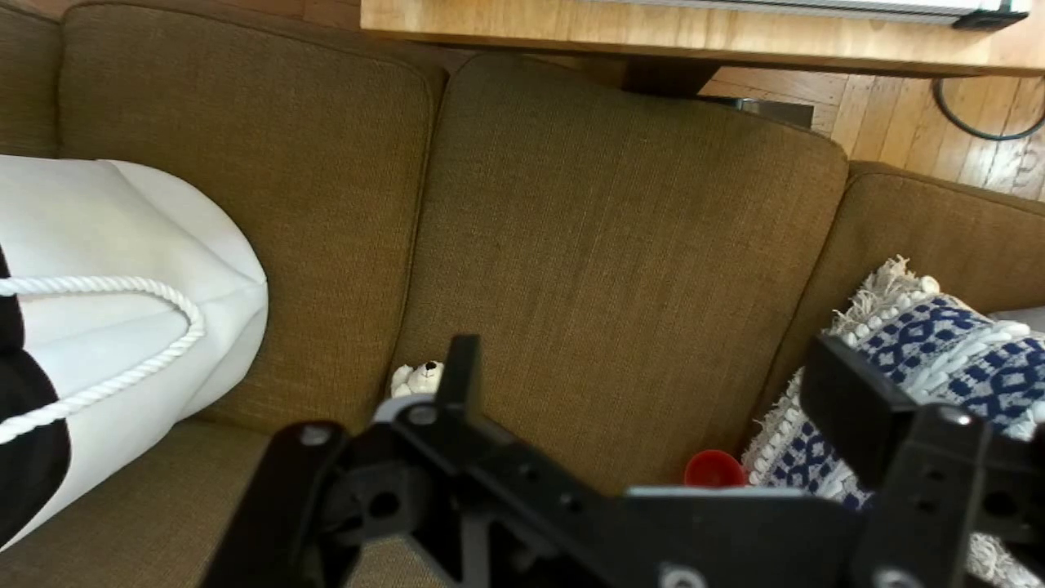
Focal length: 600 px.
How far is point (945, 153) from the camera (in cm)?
96.1
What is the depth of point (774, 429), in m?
0.771
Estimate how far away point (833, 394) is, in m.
0.144
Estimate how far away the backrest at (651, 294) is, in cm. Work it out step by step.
Actual span: about 52.8 cm
Edges: (418, 229), (783, 332)
Apparent span = sqrt((783 - 418)^2 + (332 - 229)^2) = 379 px
Depth = focal length * actual span / apparent span = 600 * 52.8 / 379 = 83.6 cm
